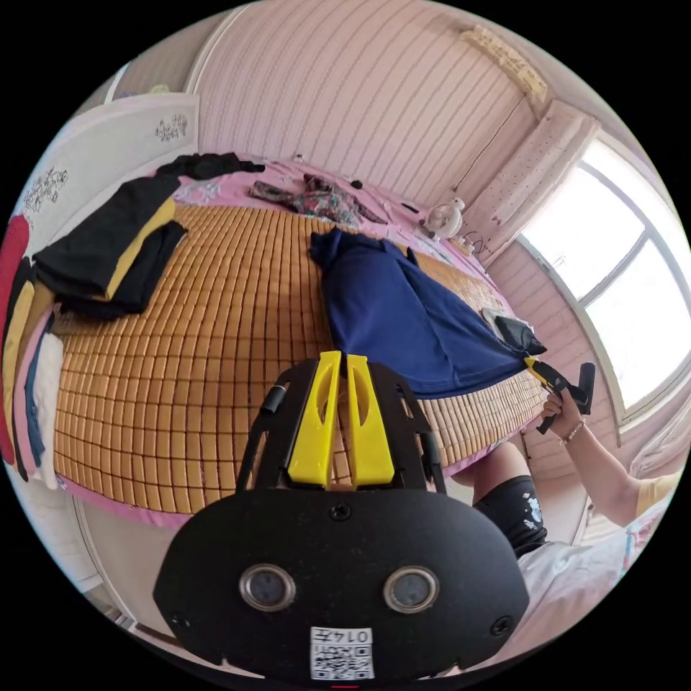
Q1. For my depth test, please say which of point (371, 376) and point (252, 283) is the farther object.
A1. Point (252, 283)

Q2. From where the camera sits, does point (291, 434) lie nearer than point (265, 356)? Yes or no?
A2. Yes

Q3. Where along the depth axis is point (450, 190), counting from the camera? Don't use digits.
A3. One hundred thirty-four centimetres

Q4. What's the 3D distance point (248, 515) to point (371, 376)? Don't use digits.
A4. Eight centimetres

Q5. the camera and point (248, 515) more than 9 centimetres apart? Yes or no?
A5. No

